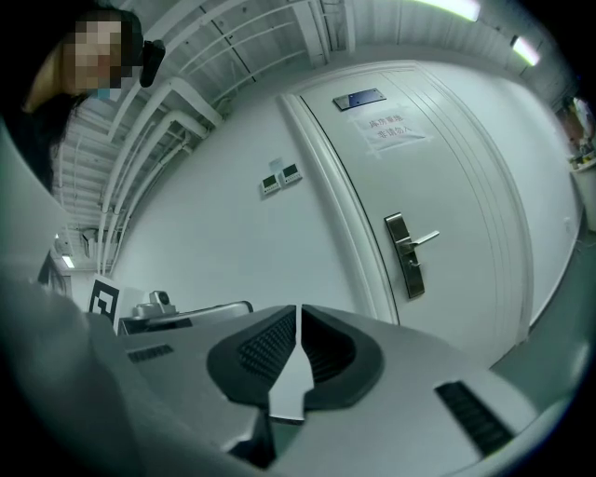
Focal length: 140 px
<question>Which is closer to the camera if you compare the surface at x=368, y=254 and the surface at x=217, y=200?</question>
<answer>surface at x=368, y=254</answer>
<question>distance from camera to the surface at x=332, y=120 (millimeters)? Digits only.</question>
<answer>570</answer>
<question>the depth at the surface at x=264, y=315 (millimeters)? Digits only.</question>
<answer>90</answer>
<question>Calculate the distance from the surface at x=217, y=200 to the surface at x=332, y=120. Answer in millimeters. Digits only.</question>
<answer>757</answer>
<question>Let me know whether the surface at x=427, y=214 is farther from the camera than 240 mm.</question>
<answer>yes</answer>
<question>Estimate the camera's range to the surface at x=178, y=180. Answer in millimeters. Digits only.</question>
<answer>920</answer>
